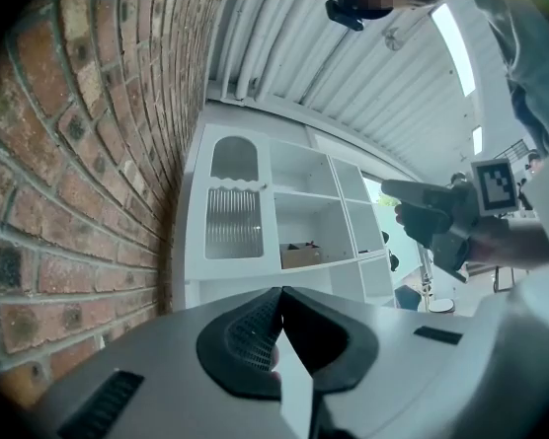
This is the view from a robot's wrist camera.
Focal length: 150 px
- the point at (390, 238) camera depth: 77.3 in
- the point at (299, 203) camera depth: 28.5 in
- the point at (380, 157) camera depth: 78.4 in
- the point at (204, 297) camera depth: 24.3 in
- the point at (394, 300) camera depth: 25.5 in
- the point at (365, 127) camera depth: 65.3 in
